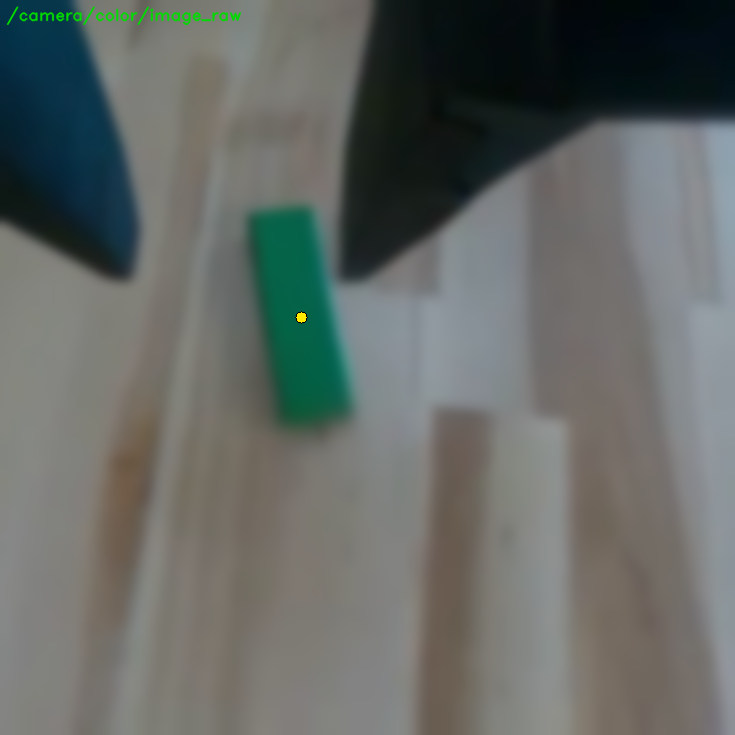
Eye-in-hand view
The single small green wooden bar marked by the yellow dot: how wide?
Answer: 0.026m.
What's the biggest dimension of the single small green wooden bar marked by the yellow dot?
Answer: 0.080m.
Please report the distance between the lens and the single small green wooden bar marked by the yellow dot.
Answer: 0.224m.
